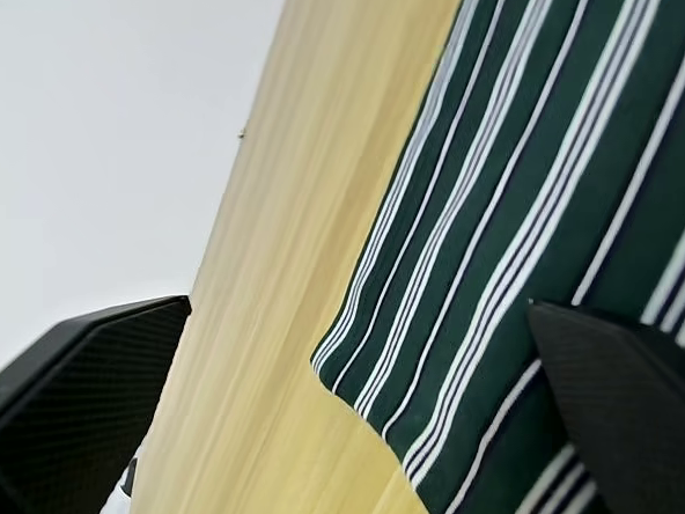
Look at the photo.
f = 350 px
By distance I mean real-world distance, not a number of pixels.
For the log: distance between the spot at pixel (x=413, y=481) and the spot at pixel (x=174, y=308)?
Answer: 10.3 centimeters.
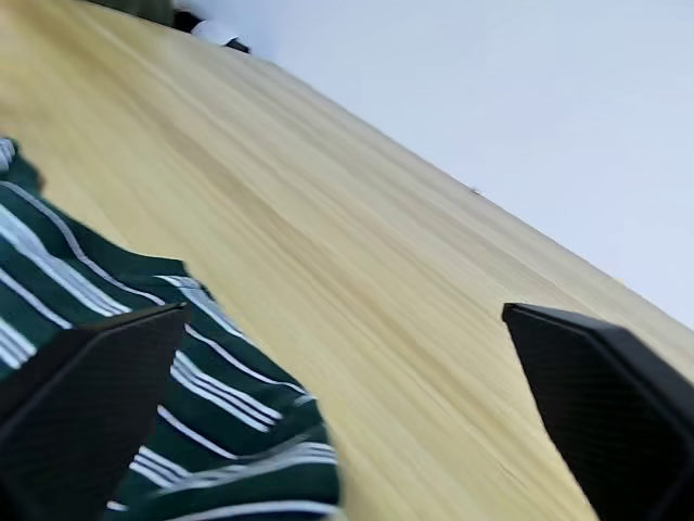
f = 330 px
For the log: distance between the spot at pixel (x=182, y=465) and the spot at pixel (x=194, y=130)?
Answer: 35.2 centimeters.
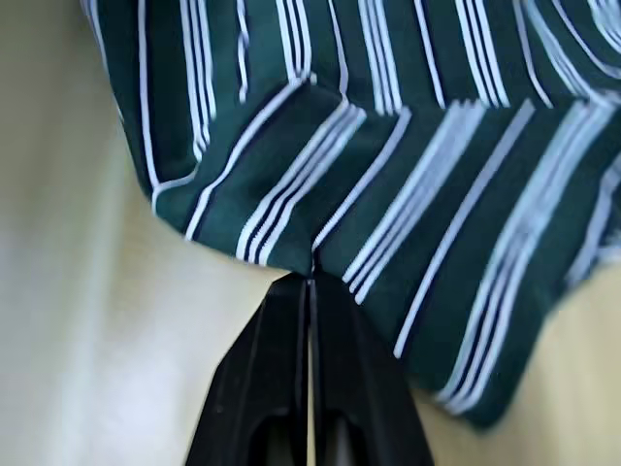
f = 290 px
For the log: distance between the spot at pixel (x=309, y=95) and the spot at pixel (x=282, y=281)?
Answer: 8.2 centimeters.
